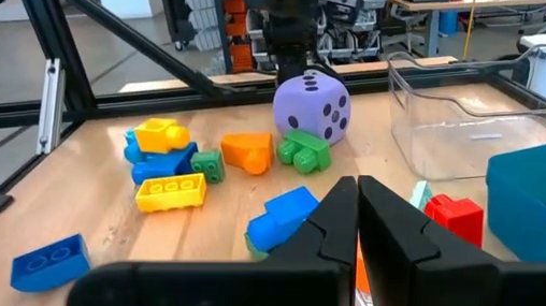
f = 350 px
In image terms, which way, right or left, should the gripper shift to go from the green brick @ [205, 160] over to the purple die @ [311, 97]?
Right.
If a lid made to fit the green brick @ [205, 160] were put over the purple die @ [311, 97], would it be too small?
Yes.
Which side of the purple die @ [311, 97] needs a block so the green brick @ [205, 160] can't slide sideways into it, left or right, from the camera's view?
Left.
If you need the longer item, which of the purple die @ [311, 97] or the green brick @ [205, 160] should you not choose?
The green brick.
